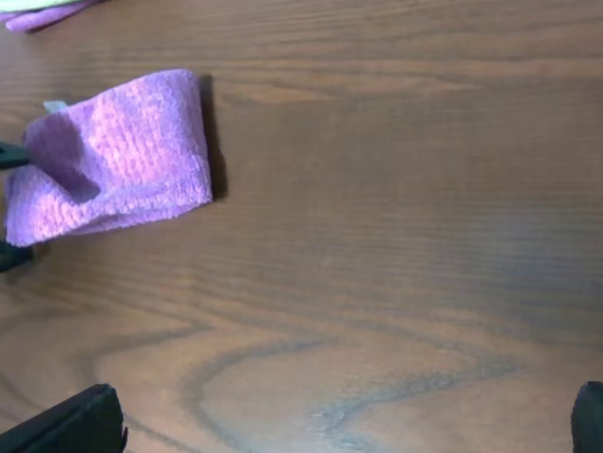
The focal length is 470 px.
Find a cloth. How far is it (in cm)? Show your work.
Pixel: (116, 174)
Edges: (11, 174), (204, 137)
Size in the image = √((204 - 11)² + (174 - 137)²) = 197 px
Real size ≈ 14.4 cm
Distance = focal length · real size / size in the image = 470 · 14.4 / 197 = 34.4 cm
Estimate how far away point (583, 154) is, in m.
0.271
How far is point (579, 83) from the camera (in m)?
0.287
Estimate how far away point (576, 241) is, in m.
0.255
